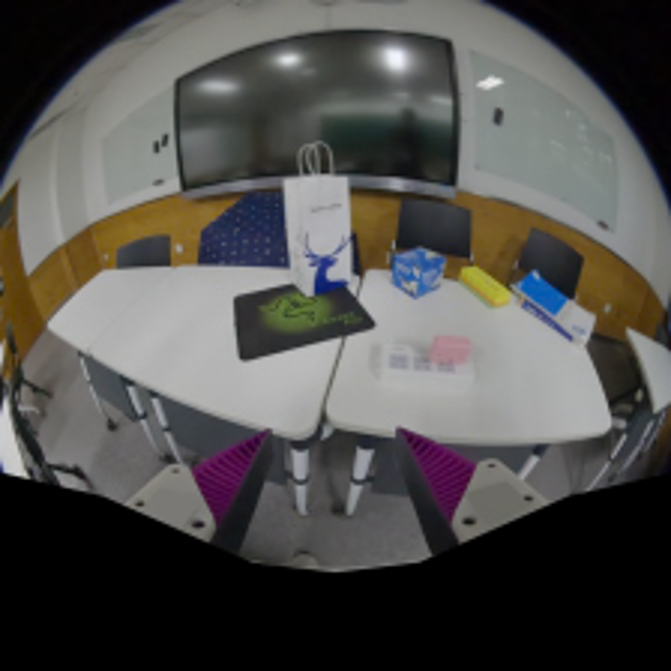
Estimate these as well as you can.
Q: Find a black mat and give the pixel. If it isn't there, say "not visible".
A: [304, 316]
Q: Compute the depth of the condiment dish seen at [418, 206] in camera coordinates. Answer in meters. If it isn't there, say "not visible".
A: not visible
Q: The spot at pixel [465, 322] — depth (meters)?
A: 0.579 m
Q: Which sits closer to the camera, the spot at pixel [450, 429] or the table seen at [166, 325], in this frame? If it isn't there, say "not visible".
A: the spot at pixel [450, 429]
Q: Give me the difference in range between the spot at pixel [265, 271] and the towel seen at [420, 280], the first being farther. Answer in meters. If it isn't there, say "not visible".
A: not visible
